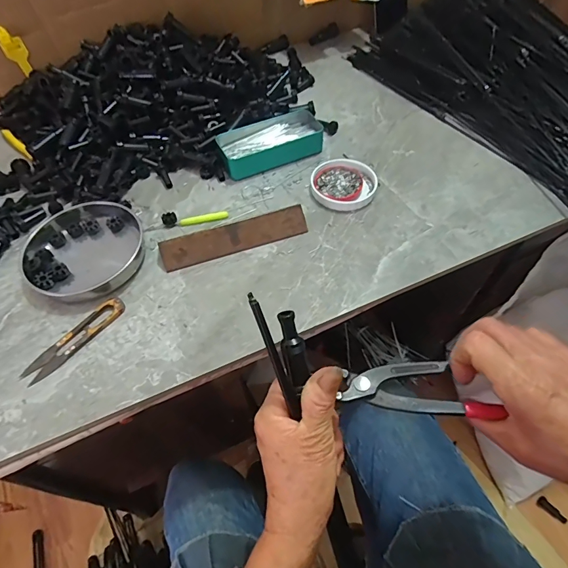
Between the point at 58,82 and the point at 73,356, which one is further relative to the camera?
the point at 58,82

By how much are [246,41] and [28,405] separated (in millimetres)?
755

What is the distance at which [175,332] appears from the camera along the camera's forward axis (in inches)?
16.70

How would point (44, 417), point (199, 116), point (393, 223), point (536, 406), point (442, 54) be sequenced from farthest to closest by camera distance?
1. point (442, 54)
2. point (199, 116)
3. point (393, 223)
4. point (44, 417)
5. point (536, 406)

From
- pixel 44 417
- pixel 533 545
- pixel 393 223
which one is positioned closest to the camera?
pixel 44 417

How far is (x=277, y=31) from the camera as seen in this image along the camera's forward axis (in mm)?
787

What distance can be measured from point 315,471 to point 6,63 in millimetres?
806

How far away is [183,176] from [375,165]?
0.946ft

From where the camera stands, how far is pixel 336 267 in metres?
0.467

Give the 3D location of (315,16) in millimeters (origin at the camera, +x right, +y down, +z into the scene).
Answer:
(61, -526, 760)

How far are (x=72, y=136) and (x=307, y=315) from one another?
459 mm

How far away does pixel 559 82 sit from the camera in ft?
1.921

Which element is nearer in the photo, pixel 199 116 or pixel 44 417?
pixel 44 417

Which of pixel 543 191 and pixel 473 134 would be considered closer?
pixel 543 191

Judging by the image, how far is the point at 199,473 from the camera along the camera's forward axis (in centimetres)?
57.0

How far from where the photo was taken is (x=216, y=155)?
576 millimetres

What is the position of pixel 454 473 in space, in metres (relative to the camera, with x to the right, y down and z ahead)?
(0.219, 0.244, 0.497)

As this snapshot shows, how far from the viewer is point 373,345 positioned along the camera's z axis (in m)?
1.224

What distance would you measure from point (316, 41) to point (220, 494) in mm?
873

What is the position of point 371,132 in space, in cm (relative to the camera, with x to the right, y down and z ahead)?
(14.2, -24.6, 62.9)

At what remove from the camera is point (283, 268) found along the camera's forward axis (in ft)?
1.545

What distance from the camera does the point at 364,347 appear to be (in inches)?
49.02

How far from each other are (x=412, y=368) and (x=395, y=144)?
42.1 cm
